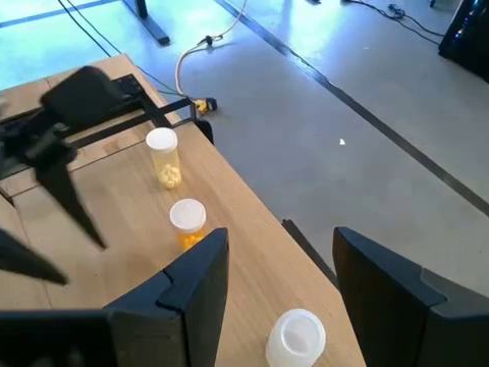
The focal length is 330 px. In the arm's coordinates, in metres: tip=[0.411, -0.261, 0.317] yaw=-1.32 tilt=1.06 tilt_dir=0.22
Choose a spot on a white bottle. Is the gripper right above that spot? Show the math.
White bottle: at (299, 337)
Where the gripper would land: (257, 360)
Gap right in the picture ≈ 0.021 m
Gap up in the picture ≈ -0.001 m
Picture right, in the arm's axes = (cos(yaw), sin(yaw)) = (cos(-1.32), sin(-1.32)) = (0.248, -0.969)
Picture up, in the arm's axes = (-sin(yaw), cos(yaw)) = (0.969, 0.248)
Move = gap right × picture right + gap up × picture up = 0.021 × (0.248, -0.969) + (-0.001) × (0.969, 0.248) = (0.004, -0.021) m
New position = tip + move = (0.411, -0.261) + (0.004, -0.021) = (0.415, -0.282) m
Length of the move = √(0.004² + (-0.021)²) = 0.021 m
Lined up (within 0.02 m)? 0.021 ≥ 0.02, so no
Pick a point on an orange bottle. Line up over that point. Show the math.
Orange bottle: at (188, 220)
Where the gripper would land: (257, 360)
Gap right in the picture ≈ -0.058 m
Gap up in the picture ≈ 0.092 m
Picture right, in the arm's axes = (cos(yaw), sin(yaw)) = (cos(-1.32), sin(-1.32)) = (0.248, -0.969)
Picture up, in the arm's axes = (-sin(yaw), cos(yaw)) = (0.969, 0.248)
Move = gap right × picture right + gap up × picture up = -0.058 × (0.248, -0.969) + 0.092 × (0.969, 0.248) = (0.075, 0.079) m
New position = tip + move = (0.411, -0.261) + (0.075, 0.079) = (0.486, -0.182) m
Length of the move = √(0.075² + 0.079²) = 0.109 m
Lined up before the move (within 0.02 m)? 0.109 ≥ 0.02, so no
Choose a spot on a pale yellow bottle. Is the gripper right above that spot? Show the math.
Pale yellow bottle: at (164, 154)
Where the gripper would land: (257, 360)
Gap right in the picture ≈ -0.085 m
Gap up in the picture ≈ 0.150 m
Picture right, in the arm's axes = (cos(yaw), sin(yaw)) = (cos(-1.32), sin(-1.32)) = (0.248, -0.969)
Picture up, in the arm's axes = (-sin(yaw), cos(yaw)) = (0.969, 0.248)
Move = gap right × picture right + gap up × picture up = -0.085 × (0.248, -0.969) + 0.150 × (0.969, 0.248) = (0.124, 0.120) m
New position = tip + move = (0.411, -0.261) + (0.124, 0.120) = (0.535, -0.141) m
Length of the move = √(0.124² + 0.120²) = 0.173 m
Lined up (within 0.02 m)? 0.173 ≥ 0.02, so no
